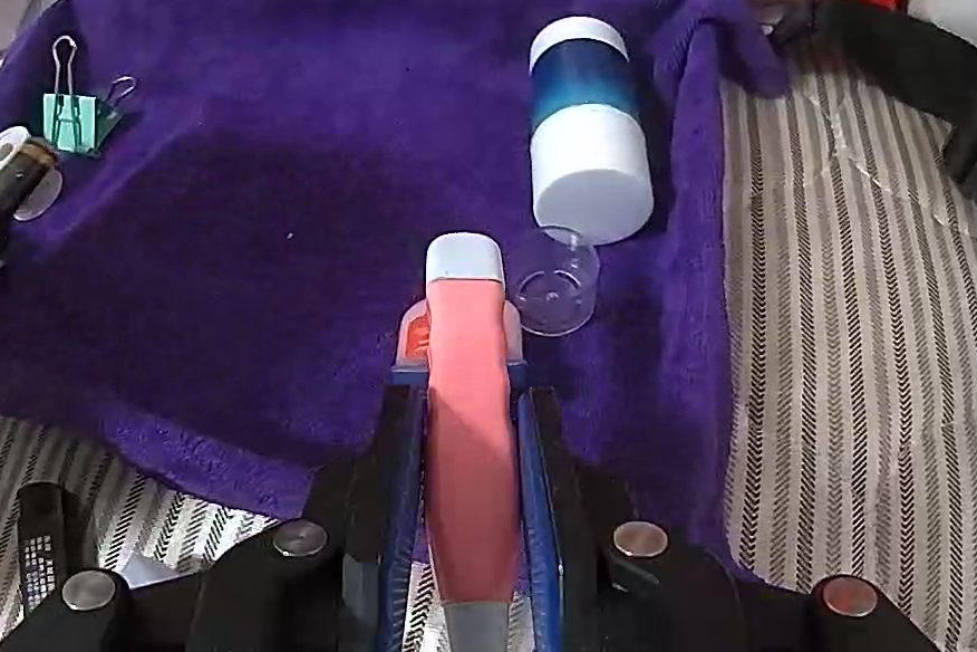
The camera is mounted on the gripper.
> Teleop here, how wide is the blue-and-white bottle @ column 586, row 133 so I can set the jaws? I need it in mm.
34 mm
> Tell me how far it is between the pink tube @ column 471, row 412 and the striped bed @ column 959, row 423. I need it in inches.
6.1 in
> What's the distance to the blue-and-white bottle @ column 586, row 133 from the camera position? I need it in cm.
19.4 cm
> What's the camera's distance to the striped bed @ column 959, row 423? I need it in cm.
16.1 cm
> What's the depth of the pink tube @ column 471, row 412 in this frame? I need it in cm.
11.5 cm
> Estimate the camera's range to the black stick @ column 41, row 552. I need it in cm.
16.0 cm
